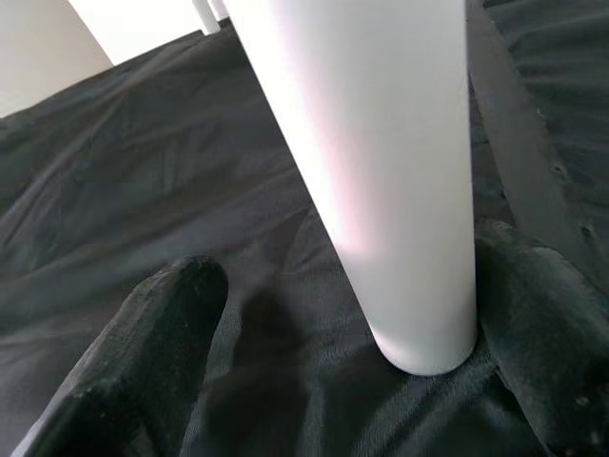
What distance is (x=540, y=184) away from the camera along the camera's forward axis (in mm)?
106

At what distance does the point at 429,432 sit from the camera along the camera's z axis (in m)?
0.082

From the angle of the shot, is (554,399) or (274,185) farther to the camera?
(274,185)

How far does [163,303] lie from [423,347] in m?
0.053

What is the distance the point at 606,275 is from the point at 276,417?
0.083m

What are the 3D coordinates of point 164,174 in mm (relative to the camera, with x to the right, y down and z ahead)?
(-64, -22, 174)

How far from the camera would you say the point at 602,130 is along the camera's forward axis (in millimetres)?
118

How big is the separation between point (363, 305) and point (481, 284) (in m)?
0.026

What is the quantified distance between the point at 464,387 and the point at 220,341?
0.207ft

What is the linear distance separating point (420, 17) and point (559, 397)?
60mm

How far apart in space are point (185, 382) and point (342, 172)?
0.050 meters

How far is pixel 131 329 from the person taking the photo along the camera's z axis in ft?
0.215

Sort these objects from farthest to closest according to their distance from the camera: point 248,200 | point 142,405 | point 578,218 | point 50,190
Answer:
point 50,190 > point 248,200 > point 578,218 > point 142,405

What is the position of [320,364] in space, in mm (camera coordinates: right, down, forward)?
(4, 35, 95)

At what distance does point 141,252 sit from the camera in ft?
0.451

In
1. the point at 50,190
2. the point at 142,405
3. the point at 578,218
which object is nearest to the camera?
the point at 142,405

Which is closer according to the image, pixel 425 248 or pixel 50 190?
pixel 425 248

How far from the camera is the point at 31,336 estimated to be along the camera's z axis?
0.409 ft

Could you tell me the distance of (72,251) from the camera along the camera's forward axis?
0.507ft

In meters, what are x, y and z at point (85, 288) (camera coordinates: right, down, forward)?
(-0.076, 0.022, 0.132)

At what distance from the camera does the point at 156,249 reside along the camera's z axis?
0.135 metres

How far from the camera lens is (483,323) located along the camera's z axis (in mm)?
81
